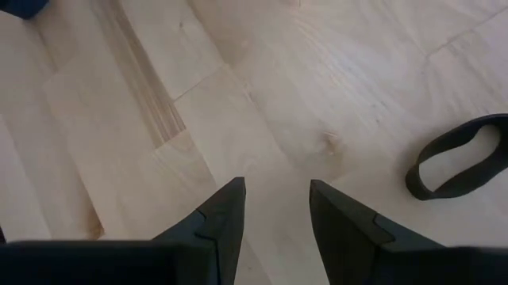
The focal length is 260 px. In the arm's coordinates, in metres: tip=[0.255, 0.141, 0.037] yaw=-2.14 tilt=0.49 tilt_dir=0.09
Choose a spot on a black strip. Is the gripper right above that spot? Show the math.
Black strip: pixel (477, 175)
Spot straight below the gripper: (296, 177)
Gap right in the picture ≈ 0.089 m
Gap up in the picture ≈ 0.004 m
Picture right, in the arm's axes = (cos(yaw), sin(yaw)) = (cos(-2.14), sin(-2.14)) = (-0.539, -0.842)
Picture up, in the arm's axes = (-sin(yaw), cos(yaw)) = (0.842, -0.539)
Move = gap right · picture right + gap up · picture up = 0.089 · (-0.539, -0.842) + 0.004 · (0.842, -0.539) = (-0.045, -0.077) m
Goal = tip + move = (0.255, 0.141) + (-0.045, -0.077) = (0.210, 0.064) m
Length of the move = √((-0.045)² + (-0.077)²) = 0.089 m
Lined up (within 0.02 m)? 0.089 ≥ 0.02, so no
